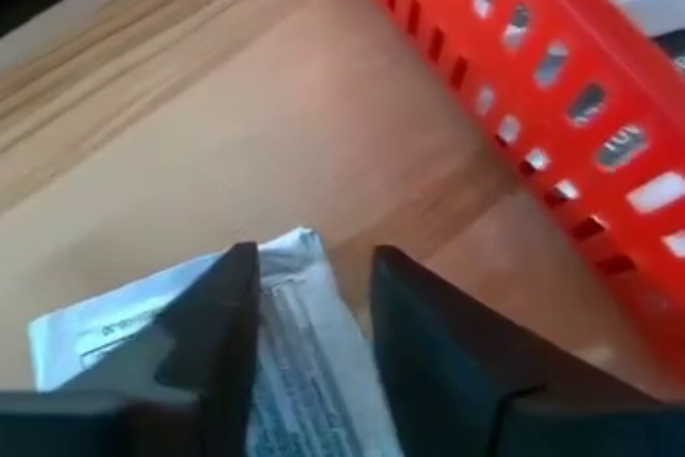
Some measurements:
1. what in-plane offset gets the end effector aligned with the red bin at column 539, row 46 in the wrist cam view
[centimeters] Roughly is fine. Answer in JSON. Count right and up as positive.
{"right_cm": 3, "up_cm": 5}
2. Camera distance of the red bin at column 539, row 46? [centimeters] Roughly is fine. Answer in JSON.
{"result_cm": 8}
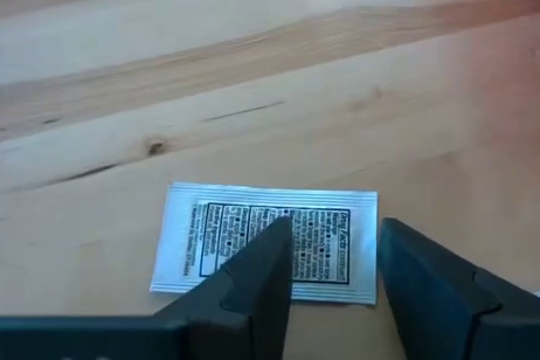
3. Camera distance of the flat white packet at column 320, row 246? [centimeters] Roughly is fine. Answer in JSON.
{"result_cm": 11}
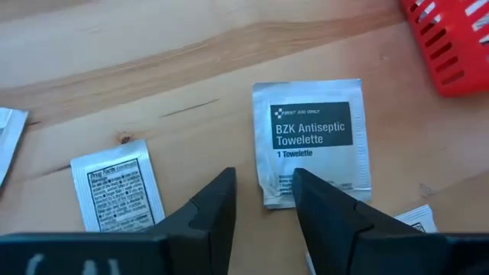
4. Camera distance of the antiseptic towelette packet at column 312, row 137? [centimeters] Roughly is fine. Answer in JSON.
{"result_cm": 10}
